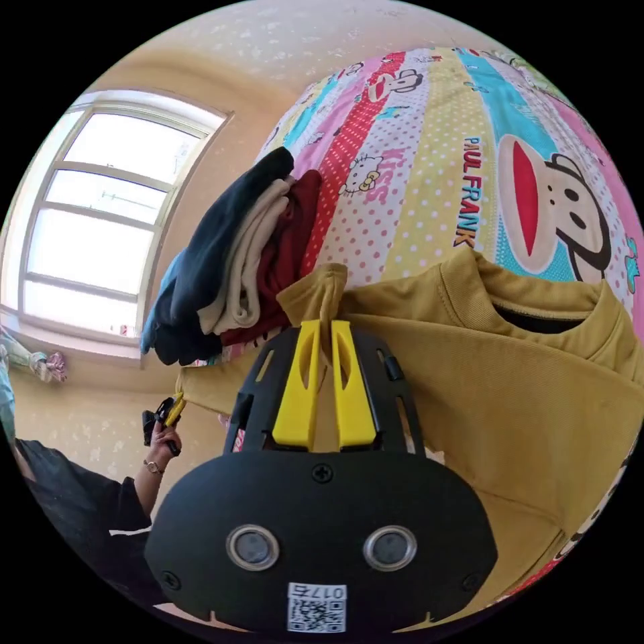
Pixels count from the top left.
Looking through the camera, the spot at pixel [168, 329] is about 46 cm away.
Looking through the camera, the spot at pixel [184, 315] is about 30 cm away.
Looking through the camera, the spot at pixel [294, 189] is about 37 cm away.
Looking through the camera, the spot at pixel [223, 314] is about 34 cm away.
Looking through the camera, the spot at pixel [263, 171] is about 31 cm away.
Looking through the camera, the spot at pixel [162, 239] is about 101 cm away.
